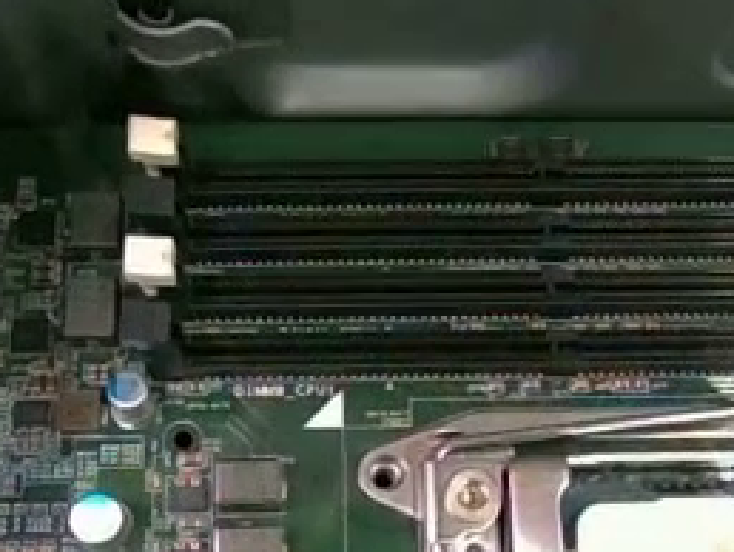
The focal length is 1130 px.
A string stretched from pixel (633, 476) to pixel (695, 516) would measure 11 millimeters.
Pixel (342, 98) is at a depth of 201 millimeters.
Pixel (701, 226) is at a depth of 194 millimeters.
The distance between the camera and pixel (510, 192) comes out to 195 millimeters.
